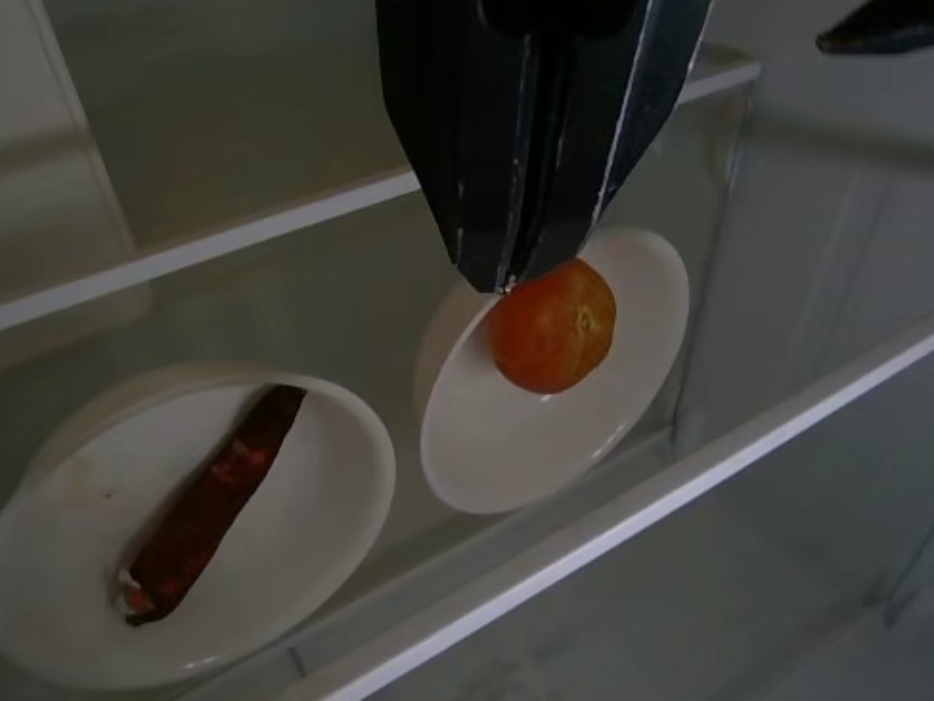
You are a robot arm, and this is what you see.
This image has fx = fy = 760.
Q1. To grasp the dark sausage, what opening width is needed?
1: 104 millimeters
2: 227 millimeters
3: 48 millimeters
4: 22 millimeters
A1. 4

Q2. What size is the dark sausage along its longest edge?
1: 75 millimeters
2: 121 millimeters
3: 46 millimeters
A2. 2

